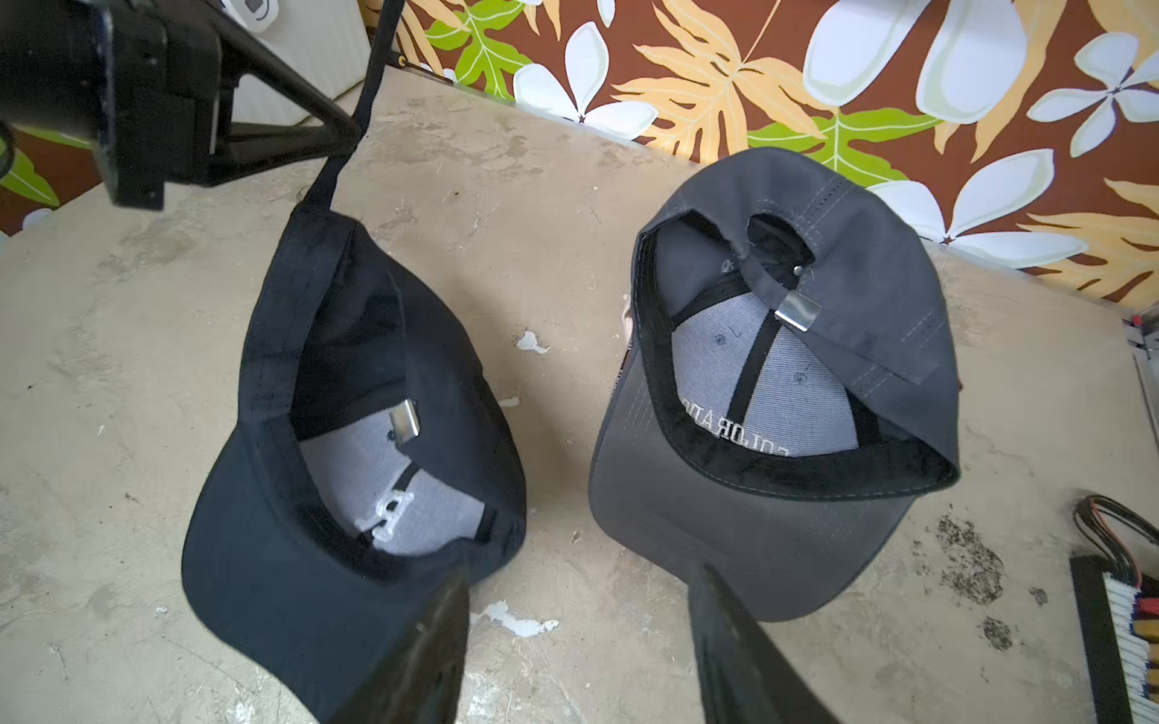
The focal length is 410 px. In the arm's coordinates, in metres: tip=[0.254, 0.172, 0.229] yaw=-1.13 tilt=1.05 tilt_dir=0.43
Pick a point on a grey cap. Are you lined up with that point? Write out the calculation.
Grey cap: pixel (784, 377)
Spot straight below the gripper: (569, 631)
Gap right in the picture ≈ 0.156 m
Gap up in the picture ≈ 0.150 m
Picture right, in the arm's axes = (cos(yaw), sin(yaw)) = (cos(-1.13), sin(-1.13)) = (0.427, -0.904)
Picture up, in the arm's axes = (-sin(yaw), cos(yaw)) = (0.904, 0.427)
Move = gap right × picture right + gap up × picture up = 0.156 × (0.427, -0.904) + 0.150 × (0.904, 0.427) = (0.202, -0.077) m
Target = tip + move = (0.254, 0.172) + (0.202, -0.077) = (0.456, 0.095) m
Distance to move = √(0.202² + (-0.077)²) = 0.216 m
Lined up (within 0.02 m)? 0.216 ≥ 0.02, so no
